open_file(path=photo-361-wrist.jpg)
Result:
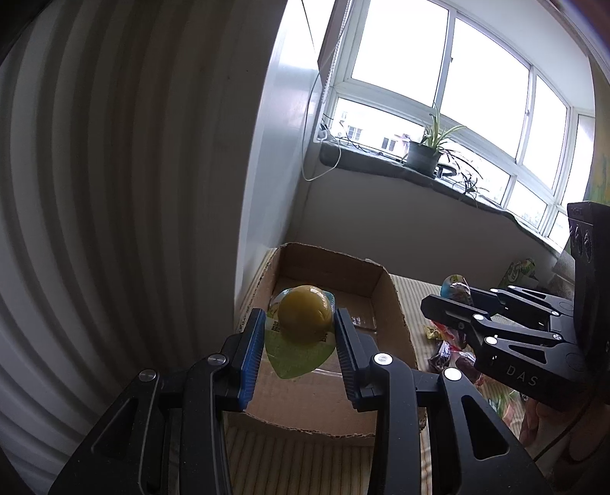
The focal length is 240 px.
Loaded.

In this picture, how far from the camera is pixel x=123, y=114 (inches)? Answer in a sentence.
The distance from the camera to pixel x=123, y=114 is 5.5 inches.

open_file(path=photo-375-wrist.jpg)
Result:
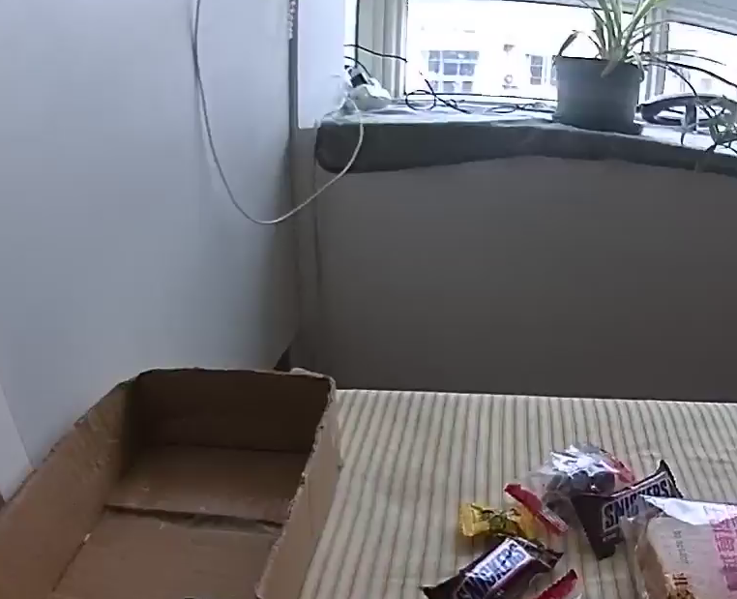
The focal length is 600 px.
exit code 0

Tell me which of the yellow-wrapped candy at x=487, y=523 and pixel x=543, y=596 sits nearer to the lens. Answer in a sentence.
Of the yellow-wrapped candy at x=487, y=523 and pixel x=543, y=596, the lower depth value goes to pixel x=543, y=596.

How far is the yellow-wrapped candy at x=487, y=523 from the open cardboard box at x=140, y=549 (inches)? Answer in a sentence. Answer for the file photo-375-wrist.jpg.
The straight-line distance between the yellow-wrapped candy at x=487, y=523 and the open cardboard box at x=140, y=549 is 8.5 inches.

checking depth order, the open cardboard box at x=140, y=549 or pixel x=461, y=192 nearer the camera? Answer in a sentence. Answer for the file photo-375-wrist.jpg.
The nearer to the camera, of the open cardboard box at x=140, y=549 and pixel x=461, y=192, is the open cardboard box at x=140, y=549.

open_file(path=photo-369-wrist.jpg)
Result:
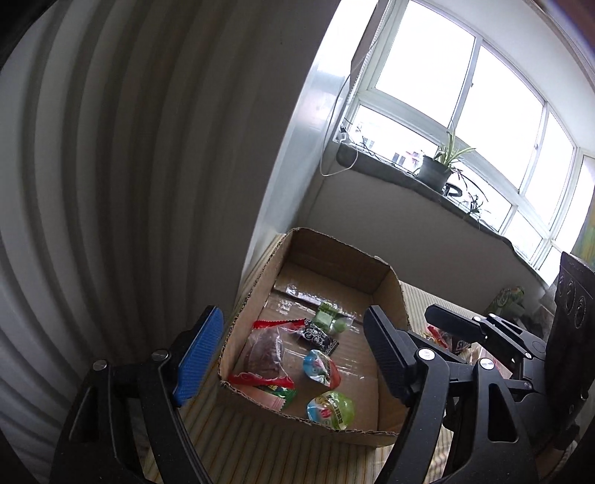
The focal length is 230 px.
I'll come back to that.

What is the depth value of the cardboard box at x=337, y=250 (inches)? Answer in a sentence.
The range from the camera to the cardboard box at x=337, y=250 is 13.3 inches.

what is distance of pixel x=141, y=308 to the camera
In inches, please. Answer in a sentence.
The distance between the lens and pixel x=141, y=308 is 10.7 inches.

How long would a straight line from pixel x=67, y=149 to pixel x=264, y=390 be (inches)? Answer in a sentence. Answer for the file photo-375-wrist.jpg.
Going straight from pixel x=67, y=149 to pixel x=264, y=390 covers 8.9 inches.

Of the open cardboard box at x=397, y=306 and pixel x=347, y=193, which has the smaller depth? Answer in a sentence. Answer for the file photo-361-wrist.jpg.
Of pixel x=347, y=193 and the open cardboard box at x=397, y=306, the one nearer the lens is the open cardboard box at x=397, y=306.

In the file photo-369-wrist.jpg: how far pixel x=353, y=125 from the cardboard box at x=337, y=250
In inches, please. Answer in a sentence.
Measured in 3D, the distance from pixel x=353, y=125 to the cardboard box at x=337, y=250 is 52.7 inches.

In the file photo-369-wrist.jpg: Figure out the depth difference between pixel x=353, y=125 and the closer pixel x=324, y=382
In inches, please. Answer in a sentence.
Pixel x=353, y=125 sits deeper in the scene than pixel x=324, y=382, by 45.8 inches.

